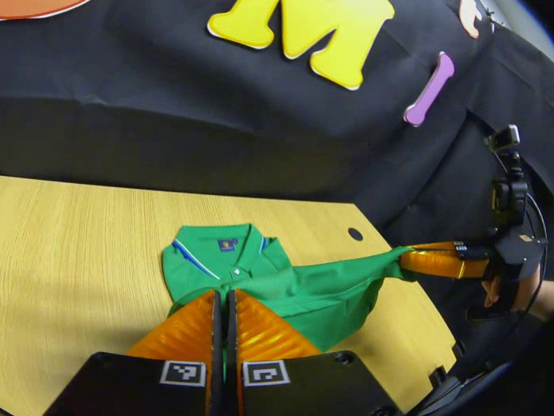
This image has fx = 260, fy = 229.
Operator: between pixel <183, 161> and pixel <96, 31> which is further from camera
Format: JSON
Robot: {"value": "pixel <183, 161>"}
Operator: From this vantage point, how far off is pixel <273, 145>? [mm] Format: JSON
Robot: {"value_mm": 477}
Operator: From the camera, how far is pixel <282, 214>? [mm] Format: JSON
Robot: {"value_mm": 634}
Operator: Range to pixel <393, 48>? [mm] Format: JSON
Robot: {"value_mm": 419}
